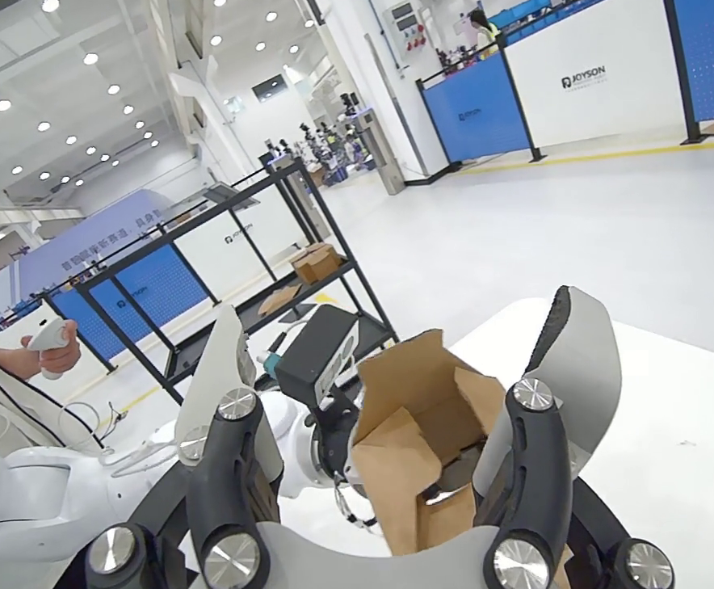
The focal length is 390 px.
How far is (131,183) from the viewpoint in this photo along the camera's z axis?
554.6 centimetres

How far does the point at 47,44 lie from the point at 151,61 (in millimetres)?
1280

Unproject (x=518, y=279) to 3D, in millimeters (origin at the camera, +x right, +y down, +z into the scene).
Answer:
(834, -63, 2048)

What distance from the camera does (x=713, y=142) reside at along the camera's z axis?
2.19 m

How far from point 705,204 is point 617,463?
6.747 ft

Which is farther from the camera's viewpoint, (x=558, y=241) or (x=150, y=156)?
(x=150, y=156)

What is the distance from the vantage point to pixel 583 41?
8.442ft

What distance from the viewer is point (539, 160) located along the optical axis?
3545 millimetres

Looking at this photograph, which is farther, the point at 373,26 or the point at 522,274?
the point at 373,26

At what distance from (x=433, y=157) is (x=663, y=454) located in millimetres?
4279

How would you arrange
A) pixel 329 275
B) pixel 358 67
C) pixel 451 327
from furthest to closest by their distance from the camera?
pixel 358 67
pixel 451 327
pixel 329 275

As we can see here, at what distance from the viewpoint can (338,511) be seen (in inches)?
20.68

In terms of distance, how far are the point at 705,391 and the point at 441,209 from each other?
3457 millimetres

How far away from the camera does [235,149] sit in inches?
209.53

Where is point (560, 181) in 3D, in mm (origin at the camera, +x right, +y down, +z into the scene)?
(1515, -849, 2873)

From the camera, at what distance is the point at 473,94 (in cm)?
360.3

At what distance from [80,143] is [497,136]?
211.75 inches

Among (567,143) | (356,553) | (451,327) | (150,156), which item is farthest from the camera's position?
(150,156)

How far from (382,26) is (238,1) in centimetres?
265.3

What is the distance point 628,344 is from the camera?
0.50m

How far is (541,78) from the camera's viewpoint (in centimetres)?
299.6

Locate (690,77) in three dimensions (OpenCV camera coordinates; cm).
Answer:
(202.7, -133.6, 216.0)
